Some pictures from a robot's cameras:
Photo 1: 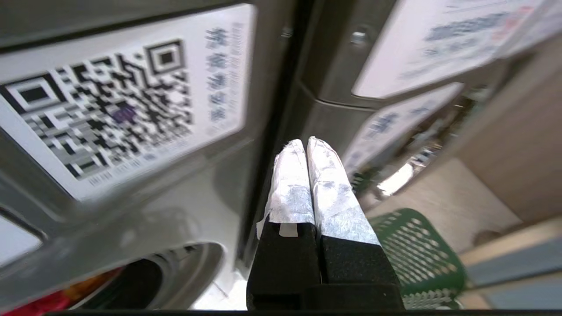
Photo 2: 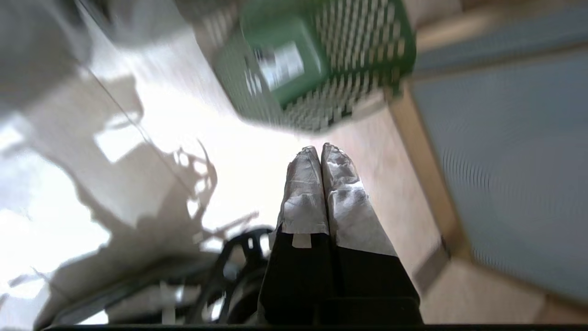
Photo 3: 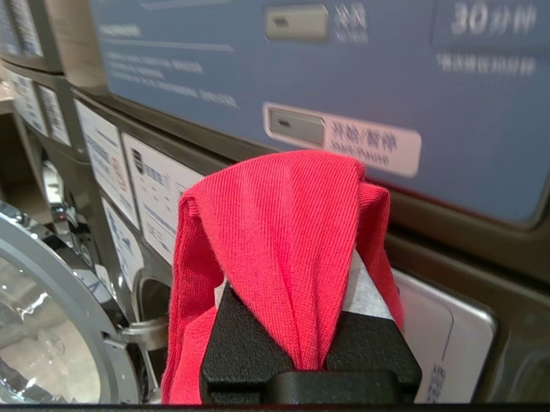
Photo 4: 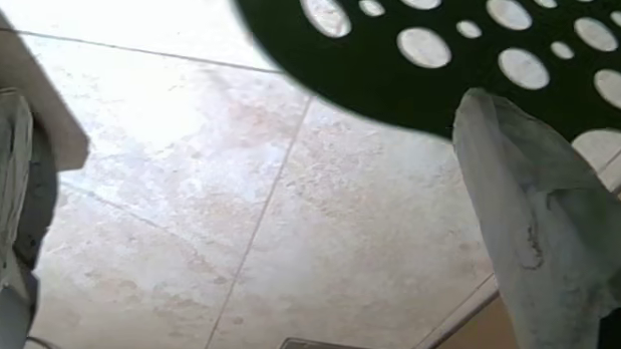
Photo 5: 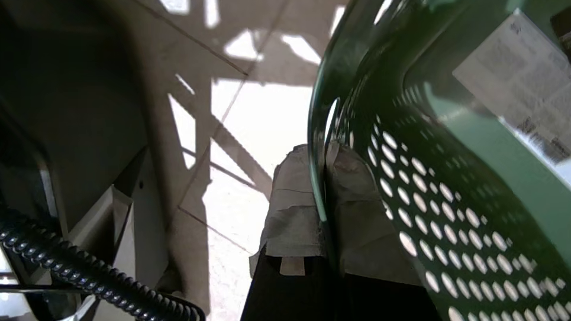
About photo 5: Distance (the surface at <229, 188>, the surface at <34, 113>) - 261mm
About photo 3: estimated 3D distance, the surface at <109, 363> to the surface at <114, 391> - 45mm
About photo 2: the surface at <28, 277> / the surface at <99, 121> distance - 370mm
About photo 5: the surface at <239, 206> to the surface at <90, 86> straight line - 236mm
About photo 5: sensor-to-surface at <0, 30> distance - 263mm
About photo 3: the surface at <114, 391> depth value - 492mm
